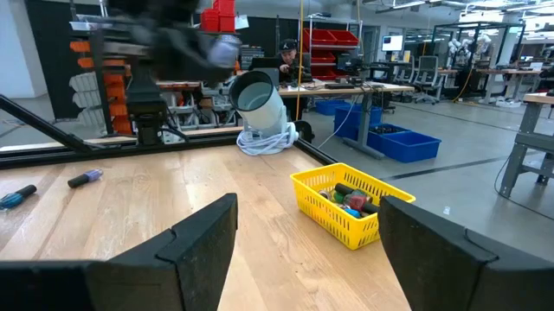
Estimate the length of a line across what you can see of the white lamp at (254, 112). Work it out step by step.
Real size ≈ 19.8 cm
Endpoints: (237, 78), (274, 152)
Size in the image = √((274 - 237)² + (152 - 78)²) = 83 px
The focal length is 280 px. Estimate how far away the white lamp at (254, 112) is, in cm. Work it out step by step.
Distance from the camera = focal length · real size / size in the image = 280 · 19.8 / 83 = 66.8 cm
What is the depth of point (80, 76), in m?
2.21
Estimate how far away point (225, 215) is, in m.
0.09
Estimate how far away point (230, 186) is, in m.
0.53
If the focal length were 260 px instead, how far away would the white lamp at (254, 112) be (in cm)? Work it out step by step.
Distance from the camera = focal length · real size / size in the image = 260 · 19.8 / 83 = 62.0 cm
